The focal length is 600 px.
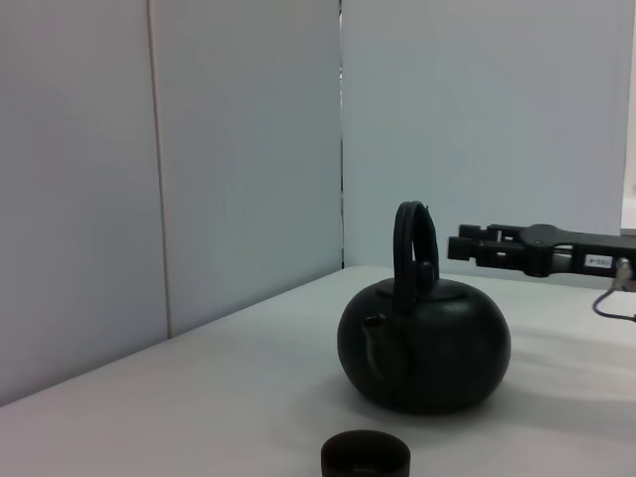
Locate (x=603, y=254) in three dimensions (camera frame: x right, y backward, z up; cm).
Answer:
(20.7, -43.4, -1.0)

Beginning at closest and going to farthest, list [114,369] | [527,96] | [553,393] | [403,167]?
[553,393] → [114,369] → [527,96] → [403,167]

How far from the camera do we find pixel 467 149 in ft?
2.81

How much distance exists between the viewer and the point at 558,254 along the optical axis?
455 millimetres

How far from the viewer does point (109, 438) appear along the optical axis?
0.43m

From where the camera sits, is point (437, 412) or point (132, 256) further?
point (132, 256)

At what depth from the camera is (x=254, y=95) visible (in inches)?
29.23

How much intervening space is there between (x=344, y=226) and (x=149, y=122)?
0.44 meters

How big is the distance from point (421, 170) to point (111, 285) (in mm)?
496

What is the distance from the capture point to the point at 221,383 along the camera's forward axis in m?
0.53

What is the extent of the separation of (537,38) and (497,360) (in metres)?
0.51

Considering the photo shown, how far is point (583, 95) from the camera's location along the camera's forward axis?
2.544 ft

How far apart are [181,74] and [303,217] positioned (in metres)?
0.30

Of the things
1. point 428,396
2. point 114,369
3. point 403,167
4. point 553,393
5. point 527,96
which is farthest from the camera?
point 403,167

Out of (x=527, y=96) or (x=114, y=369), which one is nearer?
(x=114, y=369)

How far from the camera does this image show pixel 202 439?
42.6 cm

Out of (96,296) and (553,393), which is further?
(96,296)

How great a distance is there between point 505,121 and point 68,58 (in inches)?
22.07

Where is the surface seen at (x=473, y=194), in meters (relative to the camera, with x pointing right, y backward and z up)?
(0.230, -0.863, 0.067)

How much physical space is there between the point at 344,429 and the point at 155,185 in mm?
318

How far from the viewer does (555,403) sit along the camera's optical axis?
47.0cm

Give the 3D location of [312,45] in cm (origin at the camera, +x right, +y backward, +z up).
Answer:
(0.2, -84.8, 27.3)

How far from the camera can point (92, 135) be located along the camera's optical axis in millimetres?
544
